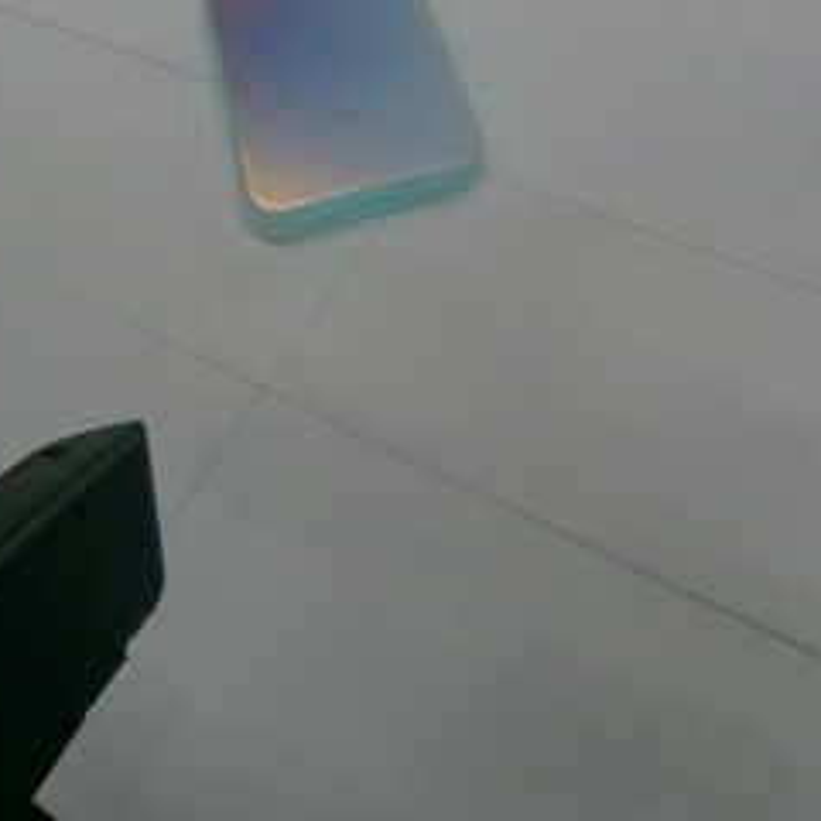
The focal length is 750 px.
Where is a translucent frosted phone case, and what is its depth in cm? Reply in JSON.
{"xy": [357, 131], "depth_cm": 23.0}
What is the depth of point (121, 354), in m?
0.212
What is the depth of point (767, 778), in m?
0.154
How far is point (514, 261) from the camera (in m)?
0.214
